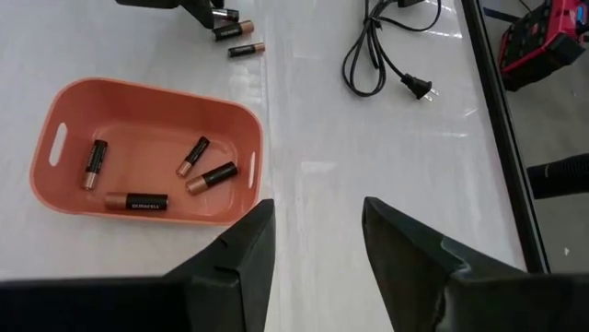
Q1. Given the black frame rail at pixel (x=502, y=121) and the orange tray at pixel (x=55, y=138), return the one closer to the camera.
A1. The orange tray.

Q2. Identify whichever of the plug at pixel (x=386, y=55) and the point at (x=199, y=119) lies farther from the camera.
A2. The plug at pixel (x=386, y=55).

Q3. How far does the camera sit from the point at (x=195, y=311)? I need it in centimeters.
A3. 3.9 centimeters.

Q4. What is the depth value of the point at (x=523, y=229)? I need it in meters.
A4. 0.394 meters.

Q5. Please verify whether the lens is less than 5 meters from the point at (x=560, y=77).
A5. Yes.

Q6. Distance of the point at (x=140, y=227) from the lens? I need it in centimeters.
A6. 25.8 centimeters.

